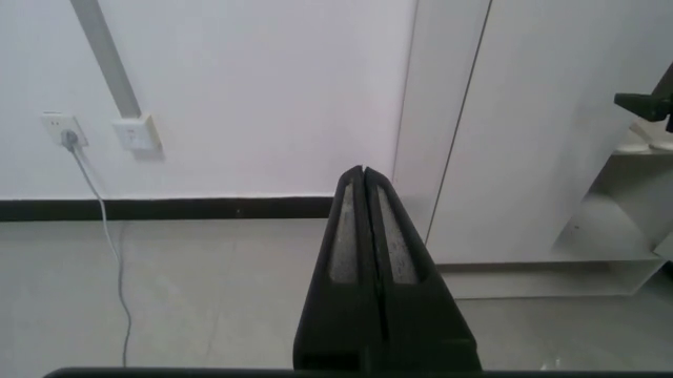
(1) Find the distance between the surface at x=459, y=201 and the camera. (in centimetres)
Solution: 50.3cm
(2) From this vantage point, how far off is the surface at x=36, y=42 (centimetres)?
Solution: 56.0cm
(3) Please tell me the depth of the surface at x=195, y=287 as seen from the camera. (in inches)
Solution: 27.2in
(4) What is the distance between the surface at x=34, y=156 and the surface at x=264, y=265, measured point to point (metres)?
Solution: 0.519m
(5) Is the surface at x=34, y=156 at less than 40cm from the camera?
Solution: No
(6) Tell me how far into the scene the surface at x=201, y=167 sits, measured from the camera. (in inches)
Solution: 28.5in
